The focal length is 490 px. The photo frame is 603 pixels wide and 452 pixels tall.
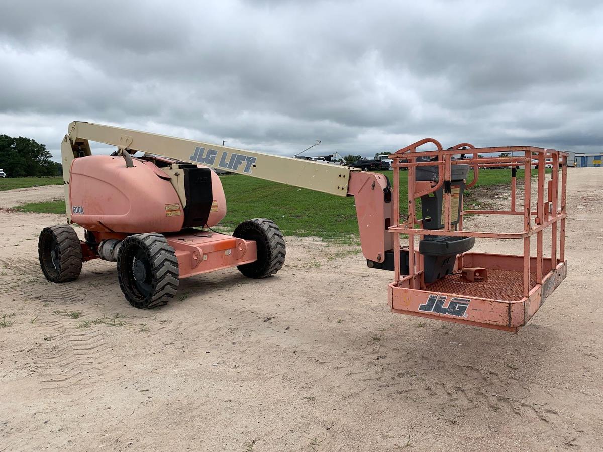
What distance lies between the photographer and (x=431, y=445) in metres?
3.26

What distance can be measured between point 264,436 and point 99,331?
125 inches

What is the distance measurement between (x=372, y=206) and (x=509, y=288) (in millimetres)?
1641

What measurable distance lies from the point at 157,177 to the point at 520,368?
17.9 feet

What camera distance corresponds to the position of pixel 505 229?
1288cm

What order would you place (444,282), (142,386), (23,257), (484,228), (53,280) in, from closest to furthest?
(142,386)
(444,282)
(53,280)
(23,257)
(484,228)

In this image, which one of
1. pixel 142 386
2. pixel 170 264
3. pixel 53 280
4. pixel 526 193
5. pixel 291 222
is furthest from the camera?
pixel 291 222

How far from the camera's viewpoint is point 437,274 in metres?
4.90

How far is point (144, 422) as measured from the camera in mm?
3645

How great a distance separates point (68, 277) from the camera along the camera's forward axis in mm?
8336

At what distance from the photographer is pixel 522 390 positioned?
155 inches

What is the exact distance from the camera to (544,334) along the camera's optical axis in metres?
5.15

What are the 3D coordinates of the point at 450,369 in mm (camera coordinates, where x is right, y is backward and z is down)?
(1323, -4375, 1279)

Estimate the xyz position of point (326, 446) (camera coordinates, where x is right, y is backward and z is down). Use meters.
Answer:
(0.17, -3.28, 1.47)

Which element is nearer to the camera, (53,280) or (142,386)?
(142,386)

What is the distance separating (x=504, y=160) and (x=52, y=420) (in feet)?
13.8

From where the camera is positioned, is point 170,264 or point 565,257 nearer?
point 170,264

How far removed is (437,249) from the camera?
14.7 feet

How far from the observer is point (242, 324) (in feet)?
19.2

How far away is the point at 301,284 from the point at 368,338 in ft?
8.51

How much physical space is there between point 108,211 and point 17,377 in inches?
130

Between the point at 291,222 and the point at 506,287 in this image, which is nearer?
the point at 506,287

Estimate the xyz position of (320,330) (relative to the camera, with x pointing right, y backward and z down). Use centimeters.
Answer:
(22, -556, 118)
